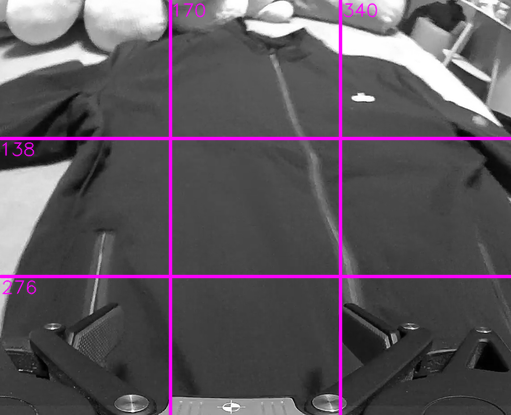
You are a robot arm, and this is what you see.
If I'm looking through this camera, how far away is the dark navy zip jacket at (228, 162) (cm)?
Around 30.0 cm.

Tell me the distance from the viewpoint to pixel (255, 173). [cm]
Around 29.6 cm.

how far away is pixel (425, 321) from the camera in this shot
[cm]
Around 21.5 cm.

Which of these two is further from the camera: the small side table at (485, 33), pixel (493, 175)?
The small side table at (485, 33).

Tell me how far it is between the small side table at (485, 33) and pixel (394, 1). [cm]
Around 164.2 cm.

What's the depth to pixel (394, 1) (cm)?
Around 76.2 cm.

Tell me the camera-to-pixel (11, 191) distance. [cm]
Around 26.1 cm.

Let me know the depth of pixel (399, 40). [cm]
Around 81.3 cm.

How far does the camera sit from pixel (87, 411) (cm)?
Around 5.1 cm.

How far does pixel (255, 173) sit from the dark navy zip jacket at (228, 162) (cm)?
Around 2.6 cm.

